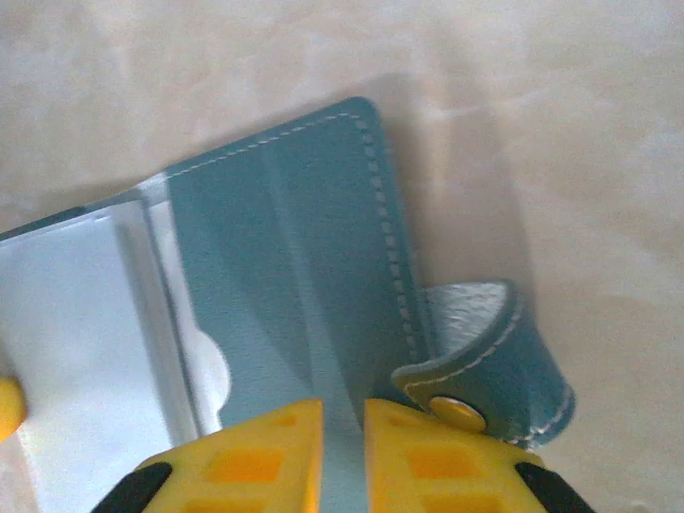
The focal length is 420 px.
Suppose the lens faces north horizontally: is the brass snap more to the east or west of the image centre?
East.
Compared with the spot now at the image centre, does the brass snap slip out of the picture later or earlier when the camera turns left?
Earlier.
